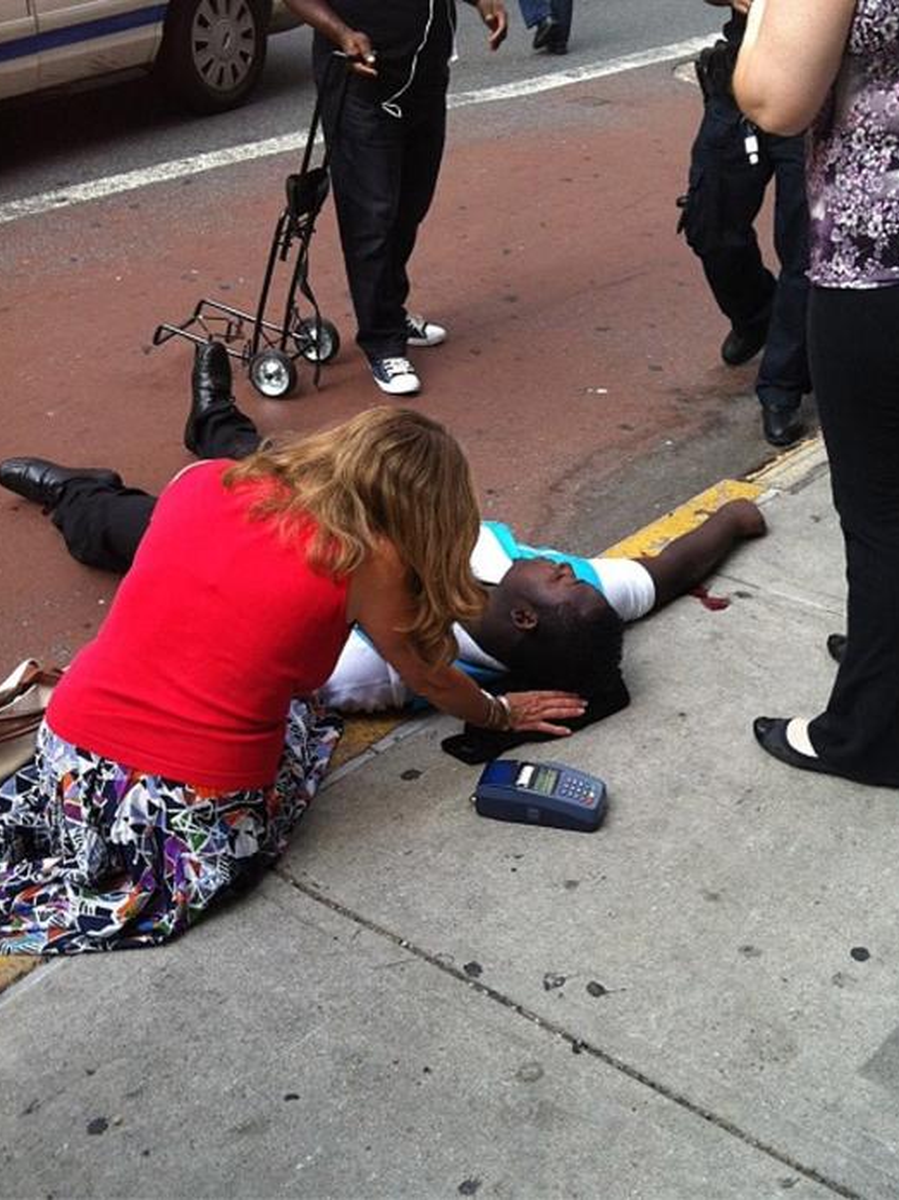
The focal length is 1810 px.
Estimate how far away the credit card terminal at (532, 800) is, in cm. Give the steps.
Edge pixels: (475, 785), (609, 804)
Actual size ≈ 25.2 cm
Apparent size = √((609 - 475)² + (804 - 785)²) = 135 px
Depth = focal length · actual size / apparent size = 1810 · 25.2 / 135 = 337.9 cm
